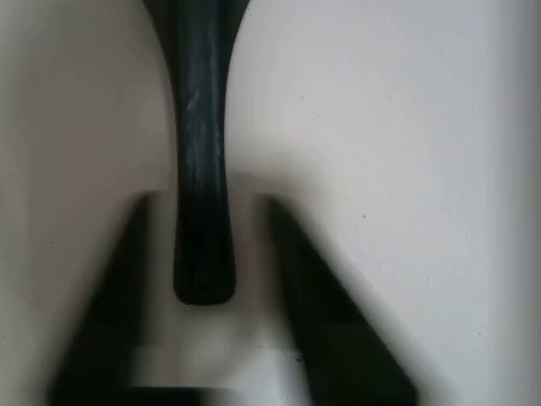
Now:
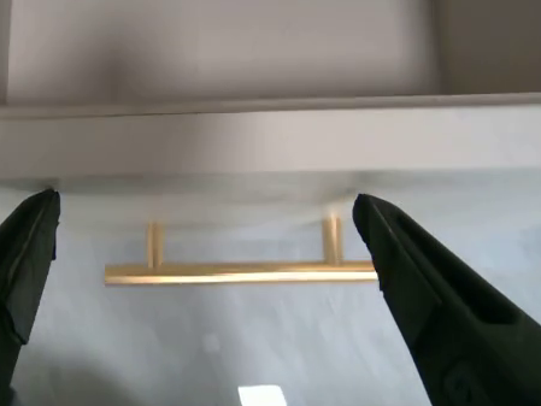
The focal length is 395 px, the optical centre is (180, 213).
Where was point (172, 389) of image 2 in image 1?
out of view
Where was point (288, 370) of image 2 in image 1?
out of view
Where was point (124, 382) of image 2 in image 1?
out of view
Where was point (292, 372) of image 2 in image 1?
out of view
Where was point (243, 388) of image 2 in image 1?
out of view
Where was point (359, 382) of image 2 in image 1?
out of view
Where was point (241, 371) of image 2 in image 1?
out of view
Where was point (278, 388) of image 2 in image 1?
out of view
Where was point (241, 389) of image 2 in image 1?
out of view
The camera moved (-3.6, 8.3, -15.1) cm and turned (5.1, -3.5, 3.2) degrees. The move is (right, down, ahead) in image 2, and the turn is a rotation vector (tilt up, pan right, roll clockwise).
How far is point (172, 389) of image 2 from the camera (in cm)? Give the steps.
Same point in image 1: out of view, so can't triangulate
Estimated depth ≈ 65.8 cm
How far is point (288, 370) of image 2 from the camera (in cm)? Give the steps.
Same point in image 1: out of view, so can't triangulate
Estimated depth ≈ 65.8 cm
